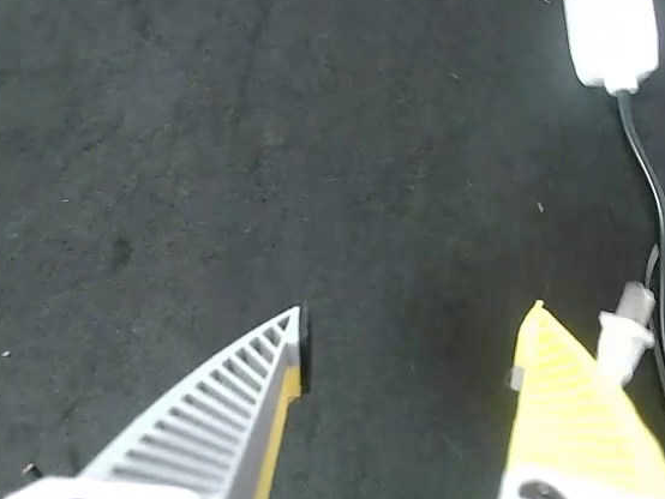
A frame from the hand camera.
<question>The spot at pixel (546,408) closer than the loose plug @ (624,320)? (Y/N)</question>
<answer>Y</answer>
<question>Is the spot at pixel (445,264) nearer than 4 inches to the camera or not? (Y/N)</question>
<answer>N</answer>
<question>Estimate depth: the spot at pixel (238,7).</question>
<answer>9.7 inches</answer>
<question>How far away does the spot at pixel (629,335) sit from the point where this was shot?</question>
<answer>8.4 inches</answer>
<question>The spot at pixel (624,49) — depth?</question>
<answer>8.9 inches</answer>
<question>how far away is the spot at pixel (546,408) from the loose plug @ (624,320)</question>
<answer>5.9 inches</answer>
